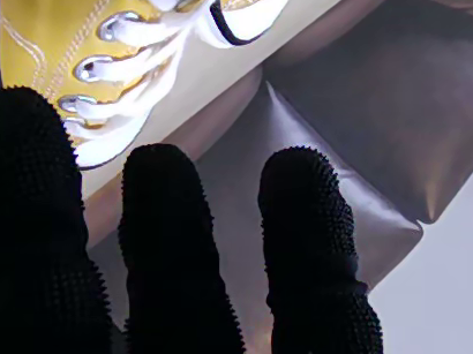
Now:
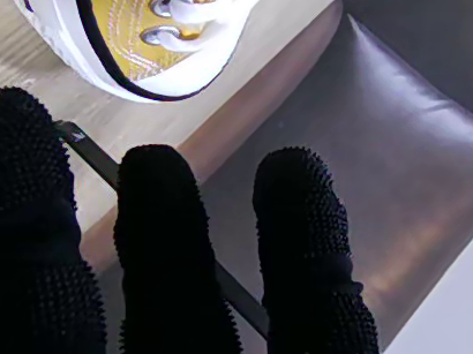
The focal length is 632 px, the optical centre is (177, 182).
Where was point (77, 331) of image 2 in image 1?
on the gripper
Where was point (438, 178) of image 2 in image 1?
hidden
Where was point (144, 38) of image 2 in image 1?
hidden
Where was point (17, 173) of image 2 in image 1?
on the gripper
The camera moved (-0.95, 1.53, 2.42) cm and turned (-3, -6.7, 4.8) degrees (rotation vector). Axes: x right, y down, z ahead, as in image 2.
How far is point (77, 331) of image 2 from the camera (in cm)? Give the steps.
Match in image 1: it moves with the camera, so can't triangulate
Estimated depth ≈ 9.4 cm
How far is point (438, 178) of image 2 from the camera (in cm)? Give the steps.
Match in image 1: hidden, so can't triangulate
Estimated depth ≈ 50.3 cm
